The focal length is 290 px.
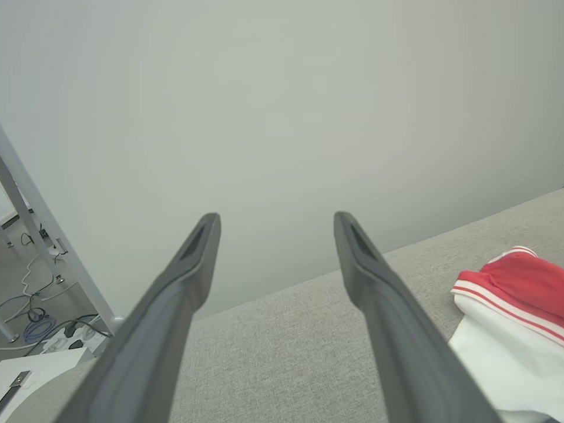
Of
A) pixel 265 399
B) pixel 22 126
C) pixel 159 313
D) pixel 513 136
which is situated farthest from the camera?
pixel 513 136

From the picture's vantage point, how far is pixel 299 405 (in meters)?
0.257

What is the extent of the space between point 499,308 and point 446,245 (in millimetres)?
157

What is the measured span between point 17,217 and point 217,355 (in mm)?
2861

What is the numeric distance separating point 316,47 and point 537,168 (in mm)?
625

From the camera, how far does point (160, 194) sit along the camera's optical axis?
0.521m

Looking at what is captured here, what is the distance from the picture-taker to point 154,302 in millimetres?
69

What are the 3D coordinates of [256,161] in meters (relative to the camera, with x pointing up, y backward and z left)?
(0.094, -0.535, 0.048)

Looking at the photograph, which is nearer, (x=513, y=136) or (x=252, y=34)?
(x=252, y=34)

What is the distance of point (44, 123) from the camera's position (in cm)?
42.9

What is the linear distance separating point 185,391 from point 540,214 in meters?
0.548

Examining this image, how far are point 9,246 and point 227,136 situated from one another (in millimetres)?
2288

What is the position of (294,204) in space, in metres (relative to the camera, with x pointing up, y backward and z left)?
(0.014, -0.592, -0.025)

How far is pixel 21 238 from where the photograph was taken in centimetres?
193.7

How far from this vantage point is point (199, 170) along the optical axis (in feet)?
1.700

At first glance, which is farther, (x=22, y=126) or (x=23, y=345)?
(x=23, y=345)

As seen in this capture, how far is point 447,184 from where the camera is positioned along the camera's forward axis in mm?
659

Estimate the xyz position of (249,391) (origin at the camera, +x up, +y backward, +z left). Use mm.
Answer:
(-174, -277, 31)

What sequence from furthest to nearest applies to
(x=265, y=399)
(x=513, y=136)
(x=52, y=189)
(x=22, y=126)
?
(x=513, y=136) > (x=52, y=189) > (x=22, y=126) > (x=265, y=399)

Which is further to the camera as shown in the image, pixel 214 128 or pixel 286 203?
pixel 286 203

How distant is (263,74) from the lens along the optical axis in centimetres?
47.4

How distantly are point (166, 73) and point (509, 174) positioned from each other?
2.536 feet

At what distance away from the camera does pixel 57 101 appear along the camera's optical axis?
1.377 feet
